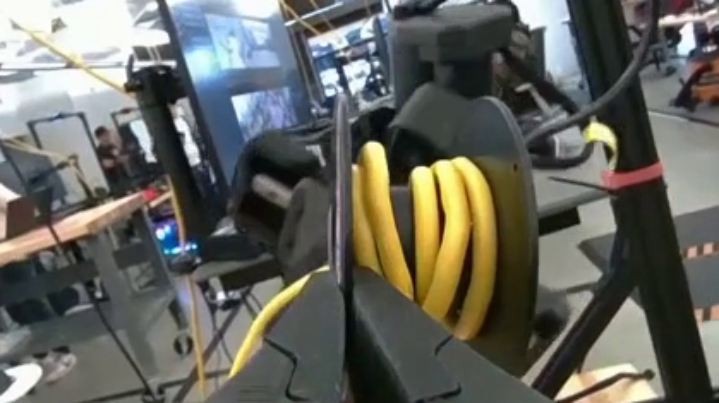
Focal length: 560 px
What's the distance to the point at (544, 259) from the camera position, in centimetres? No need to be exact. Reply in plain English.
From where the picture was taken, the point at (544, 259) is about 300 cm away.
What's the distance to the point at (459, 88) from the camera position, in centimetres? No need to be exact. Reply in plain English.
From where the picture was taken, the point at (459, 88) is about 33 cm away.
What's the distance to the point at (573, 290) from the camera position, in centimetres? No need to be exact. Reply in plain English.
From where the picture was taken, the point at (573, 290) is about 261 cm away.
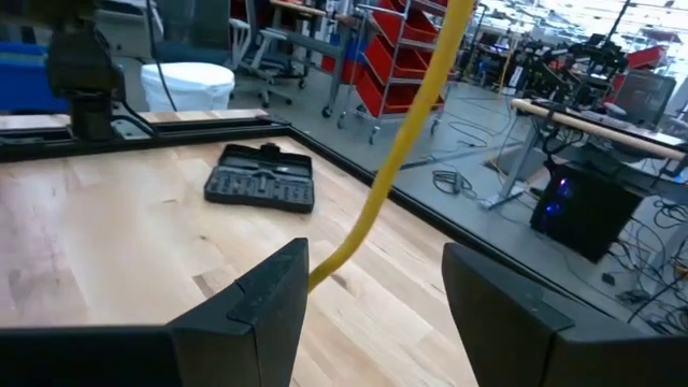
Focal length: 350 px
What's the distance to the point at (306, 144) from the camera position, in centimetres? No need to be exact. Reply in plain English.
From where the picture was taken, the point at (306, 144) is about 75 cm away.
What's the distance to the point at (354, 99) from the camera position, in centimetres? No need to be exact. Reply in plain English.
From where the picture was taken, the point at (354, 99) is about 360 cm away.
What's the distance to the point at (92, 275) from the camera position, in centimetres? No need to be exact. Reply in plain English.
From where the picture was taken, the point at (92, 275) is about 34 cm away.
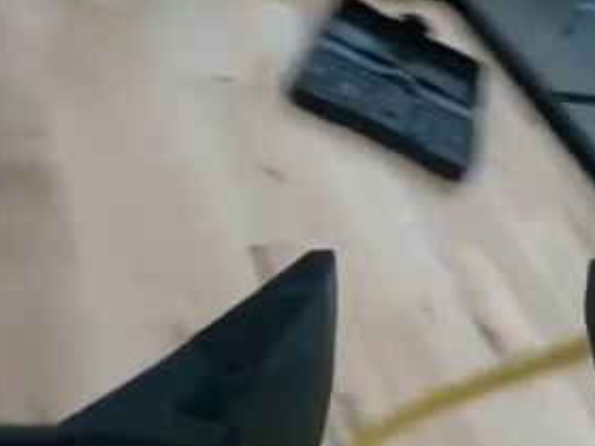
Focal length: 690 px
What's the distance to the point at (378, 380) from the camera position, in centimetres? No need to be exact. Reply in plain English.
From where the picture was taken, the point at (378, 380) is about 38 cm away.
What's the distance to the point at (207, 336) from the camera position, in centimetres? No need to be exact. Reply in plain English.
From where the picture was taken, the point at (207, 336) is about 8 cm away.
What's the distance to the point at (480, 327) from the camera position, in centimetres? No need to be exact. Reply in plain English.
From where the picture was taken, the point at (480, 327) is about 43 cm away.
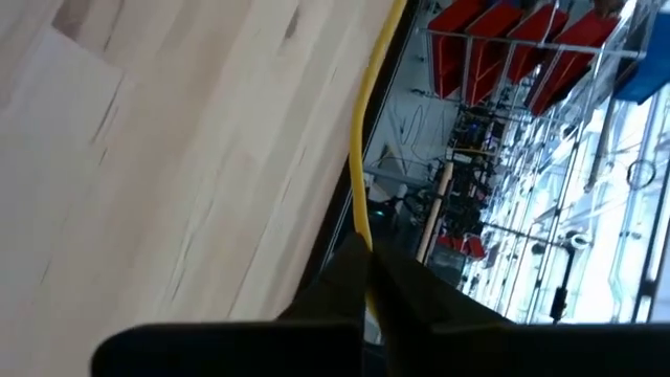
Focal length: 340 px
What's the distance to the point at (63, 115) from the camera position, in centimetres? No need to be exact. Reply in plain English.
From where the picture was taken, the point at (63, 115) is about 15 cm away.
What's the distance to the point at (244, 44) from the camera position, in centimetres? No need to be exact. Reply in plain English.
From where the picture was taken, the point at (244, 44) is about 23 cm away.
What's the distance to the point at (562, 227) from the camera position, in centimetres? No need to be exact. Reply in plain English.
From where the picture was taken, the point at (562, 227) is about 336 cm away.
